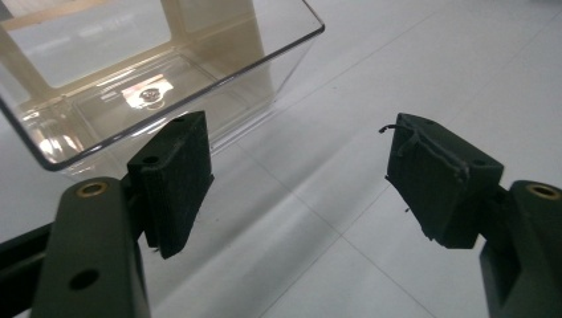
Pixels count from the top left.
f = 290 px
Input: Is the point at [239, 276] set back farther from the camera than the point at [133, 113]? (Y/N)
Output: N
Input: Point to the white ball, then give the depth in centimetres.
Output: I don't see any white ball in this image.
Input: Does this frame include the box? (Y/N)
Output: Y
